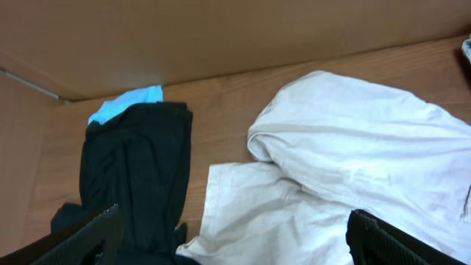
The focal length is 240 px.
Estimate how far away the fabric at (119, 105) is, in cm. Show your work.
Physical size ≈ 20.1 cm
Opposite edges: (89, 117), (161, 90)
Size in pixels = √((161 − 89)² + (117 − 90)²) = 77 px
Distance = focal length × physical size ÷ size in pixels = 240 × 20.1 ÷ 77 = 62.6 cm
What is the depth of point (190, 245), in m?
0.468
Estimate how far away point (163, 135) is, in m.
0.555
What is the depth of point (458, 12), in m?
0.455
